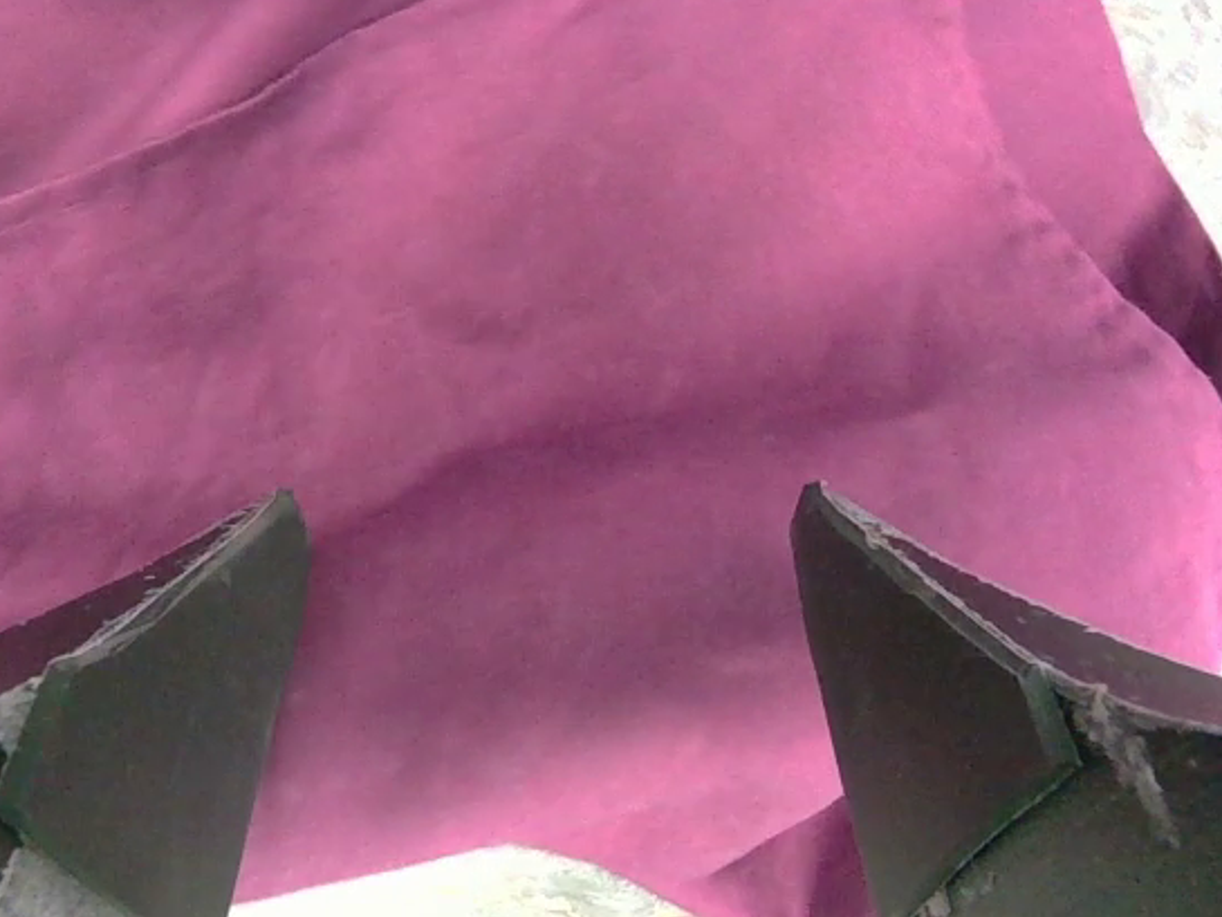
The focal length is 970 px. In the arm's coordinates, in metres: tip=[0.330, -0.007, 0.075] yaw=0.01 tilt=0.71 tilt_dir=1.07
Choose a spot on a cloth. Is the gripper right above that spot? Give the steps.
Cloth: pixel (539, 205)
Going straight down, the gripper lands at: (431, 405)
Gap right in the image ≈ 0.024 m
Gap up in the image ≈ 0.042 m
Image right, in the arm's axes = (cos(yaw), sin(yaw)) = (cos(0.01), sin(0.01)) = (1.000, 0.010)
Image up, in the arm's axes = (-sin(yaw), cos(yaw)) = (-0.010, 1.000)
Move = gap right * image right + gap up * image up = 0.024 * (1.000, 0.010) + 0.042 * (-0.010, 1.000) = (0.024, 0.042) m
New position = tip + move = (0.330, -0.007) + (0.024, 0.042) = (0.354, 0.035) m
Length of the move = sqrt(0.024^2 + 0.042^2) = 0.048 m
Lined up (within 0.02 m)? 0.048 >= 0.02, so no
